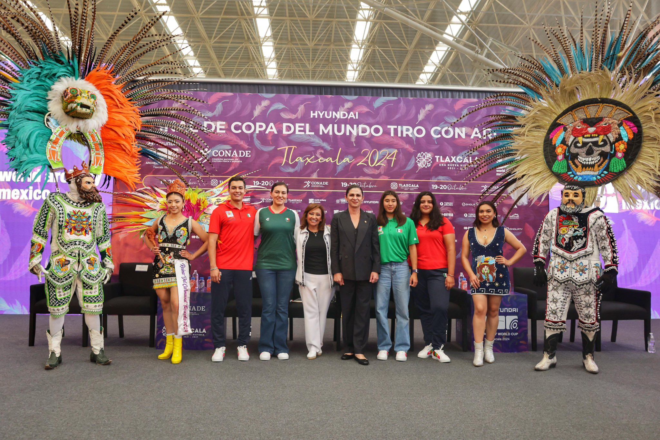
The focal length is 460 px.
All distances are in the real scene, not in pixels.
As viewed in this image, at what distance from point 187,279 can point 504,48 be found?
9.72 metres

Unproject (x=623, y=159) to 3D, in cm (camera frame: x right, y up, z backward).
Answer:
(216, 45, -342)

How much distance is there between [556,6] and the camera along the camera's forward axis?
32.6ft

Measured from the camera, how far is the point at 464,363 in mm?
3736

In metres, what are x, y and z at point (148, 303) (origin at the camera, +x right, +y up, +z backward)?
(-1.69, -0.78, -4.33)

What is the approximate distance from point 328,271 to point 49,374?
2164 millimetres

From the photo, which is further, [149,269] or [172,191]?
[149,269]

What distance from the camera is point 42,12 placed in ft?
30.7

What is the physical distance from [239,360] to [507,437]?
7.22 ft

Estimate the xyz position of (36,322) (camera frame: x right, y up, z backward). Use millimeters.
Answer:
(-3164, -1106, -5008)

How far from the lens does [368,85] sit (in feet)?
19.6

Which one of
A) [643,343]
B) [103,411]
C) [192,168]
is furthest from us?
[192,168]

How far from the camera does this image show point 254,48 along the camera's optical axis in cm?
1241

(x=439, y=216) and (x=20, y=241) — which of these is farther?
(x=20, y=241)

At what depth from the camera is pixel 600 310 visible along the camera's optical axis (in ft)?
14.0

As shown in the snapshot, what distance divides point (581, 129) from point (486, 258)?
121 cm

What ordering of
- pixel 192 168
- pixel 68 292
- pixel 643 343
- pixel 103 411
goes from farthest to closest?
pixel 192 168 → pixel 643 343 → pixel 68 292 → pixel 103 411

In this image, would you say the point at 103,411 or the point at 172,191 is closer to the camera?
the point at 103,411

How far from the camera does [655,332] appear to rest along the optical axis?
5.26 meters

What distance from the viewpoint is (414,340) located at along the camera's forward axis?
462 cm

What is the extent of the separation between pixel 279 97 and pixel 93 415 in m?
4.33

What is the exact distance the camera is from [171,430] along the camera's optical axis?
7.50 feet

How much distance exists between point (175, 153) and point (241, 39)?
831 cm
